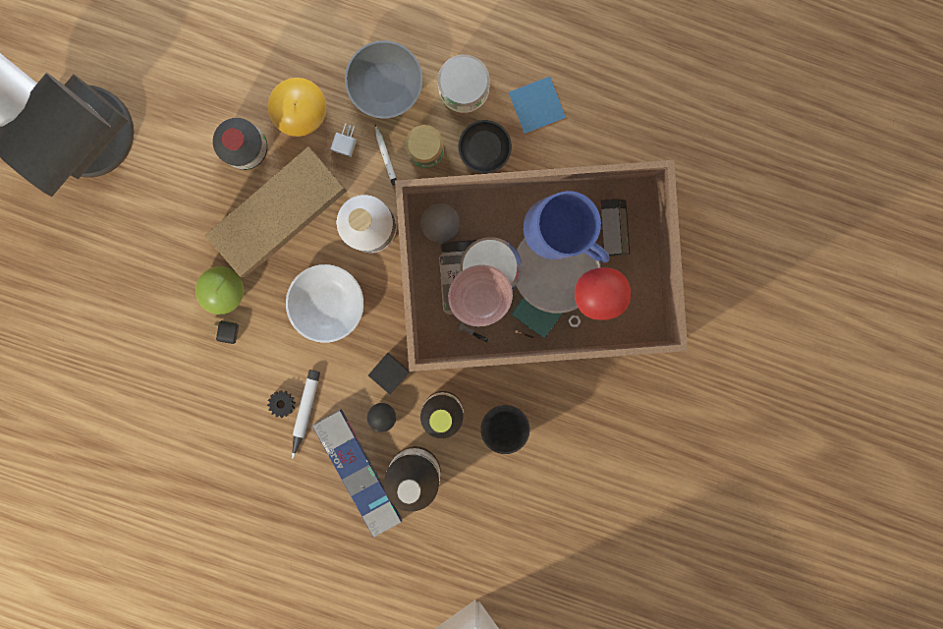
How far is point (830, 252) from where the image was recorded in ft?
9.792

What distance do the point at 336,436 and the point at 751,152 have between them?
736 mm

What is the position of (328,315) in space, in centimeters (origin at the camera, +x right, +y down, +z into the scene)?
(-20.9, 0.2, 298.1)

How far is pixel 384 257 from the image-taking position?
2.984m

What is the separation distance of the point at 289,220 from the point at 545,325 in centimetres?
39.6

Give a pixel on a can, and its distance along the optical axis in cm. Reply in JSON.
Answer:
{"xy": [464, 84], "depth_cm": 287.2}

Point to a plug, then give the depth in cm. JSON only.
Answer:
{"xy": [226, 332], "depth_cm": 295.7}

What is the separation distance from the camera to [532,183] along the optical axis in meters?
2.930

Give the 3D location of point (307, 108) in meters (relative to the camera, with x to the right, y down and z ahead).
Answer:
(-0.234, -0.294, 2.907)

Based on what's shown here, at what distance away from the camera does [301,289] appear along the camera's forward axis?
2972 mm

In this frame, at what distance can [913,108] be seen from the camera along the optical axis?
9.785 ft

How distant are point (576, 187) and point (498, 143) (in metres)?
0.130

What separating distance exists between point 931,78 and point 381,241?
0.856m

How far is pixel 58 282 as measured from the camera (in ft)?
9.790

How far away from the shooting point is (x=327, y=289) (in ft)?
9.779

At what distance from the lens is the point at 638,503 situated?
298.8cm
